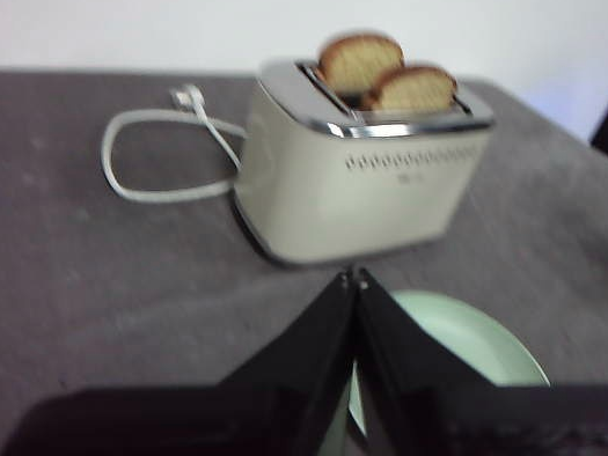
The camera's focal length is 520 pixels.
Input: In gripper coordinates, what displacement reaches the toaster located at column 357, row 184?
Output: right by 0.004 metres / down by 0.105 metres / forward by 0.341 metres
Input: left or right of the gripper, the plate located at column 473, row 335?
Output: right
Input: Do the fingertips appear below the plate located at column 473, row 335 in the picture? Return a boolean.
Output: false
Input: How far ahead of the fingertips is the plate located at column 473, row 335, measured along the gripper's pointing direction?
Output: approx. 0.314 metres
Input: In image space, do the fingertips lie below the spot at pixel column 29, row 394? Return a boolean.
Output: false
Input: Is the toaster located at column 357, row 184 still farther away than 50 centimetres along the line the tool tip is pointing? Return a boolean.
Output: false
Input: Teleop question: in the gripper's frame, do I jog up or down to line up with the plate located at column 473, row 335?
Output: down
